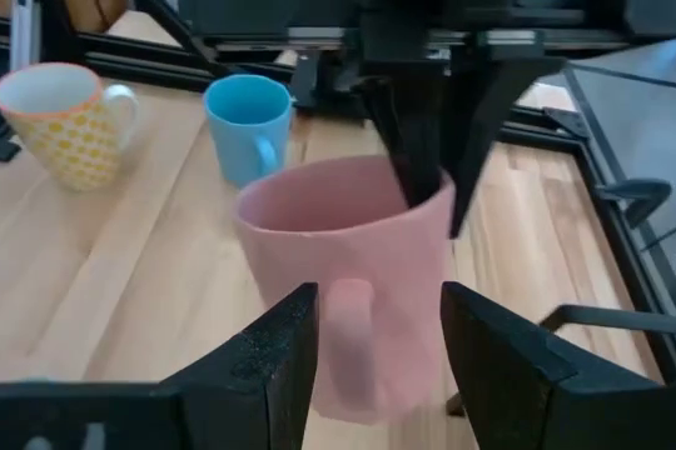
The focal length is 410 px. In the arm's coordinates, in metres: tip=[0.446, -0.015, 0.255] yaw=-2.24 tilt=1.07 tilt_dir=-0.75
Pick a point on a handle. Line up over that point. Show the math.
Handle: at (344, 329)
Where the gripper would land: (378, 313)
Gap right in the picture ~ -0.009 m
Gap up in the picture ~ -0.006 m
Picture right, in the arm's axes = (cos(yaw), sin(yaw)) = (cos(-2.24), sin(-2.24)) = (-0.620, -0.784)
Picture up, in the arm's axes = (-sin(yaw), cos(yaw)) = (0.784, -0.620)
Move = gap right * picture right + gap up * picture up = -0.009 * (-0.620, -0.784) + (-0.006) * (0.784, -0.620) = (0.001, 0.011) m
Goal = tip + move = (0.446, -0.015) + (0.001, 0.011) = (0.447, -0.004) m
Length of the move = sqrt(0.001**2 + 0.011**2) = 0.011 m
Lined up before the move (within 0.02 m)? 0.011 < 0.02, so yes
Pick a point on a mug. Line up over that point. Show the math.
Mug: at (53, 100)
Where the gripper would land: (378, 313)
Gap right in the picture ~ -0.283 m
Gap up in the picture ~ 0.298 m
Picture right, in the arm's axes = (cos(yaw), sin(yaw)) = (cos(-2.24), sin(-2.24)) = (-0.620, -0.784)
Picture up, in the arm's axes = (-sin(yaw), cos(yaw)) = (0.784, -0.620)
Move = gap right * picture right + gap up * picture up = -0.283 * (-0.620, -0.784) + 0.298 * (0.784, -0.620) = (0.409, 0.037) m
Goal = tip + move = (0.446, -0.015) + (0.409, 0.037) = (0.855, 0.022) m
Length of the move = sqrt(0.409**2 + 0.037**2) = 0.411 m
Lined up before the move (within 0.02 m)? 0.411 >= 0.02, so no
